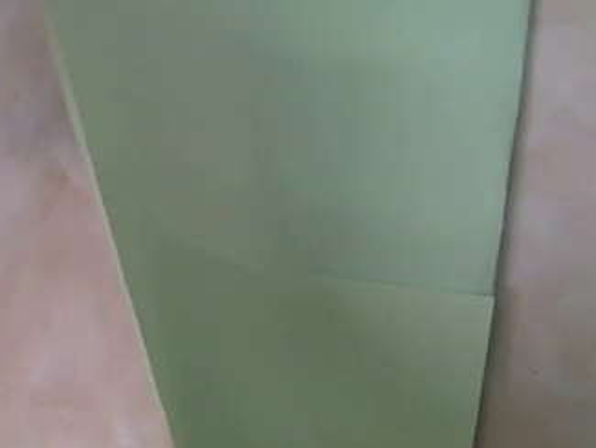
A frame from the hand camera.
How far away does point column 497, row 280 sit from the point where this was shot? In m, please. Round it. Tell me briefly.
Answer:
The estimated depth of point column 497, row 280 from the camera is 0.10 metres.
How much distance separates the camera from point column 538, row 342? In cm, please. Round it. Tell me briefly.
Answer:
The distance between the lens and point column 538, row 342 is 9 centimetres.
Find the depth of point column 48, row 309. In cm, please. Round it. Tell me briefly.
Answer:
Looking through the camera, point column 48, row 309 is about 15 centimetres away.
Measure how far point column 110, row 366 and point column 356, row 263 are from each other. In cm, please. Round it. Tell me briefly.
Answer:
A string stretched from point column 110, row 366 to point column 356, row 263 would measure 5 centimetres.
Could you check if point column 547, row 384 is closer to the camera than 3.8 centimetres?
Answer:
No.
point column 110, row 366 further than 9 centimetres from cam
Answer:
Yes.
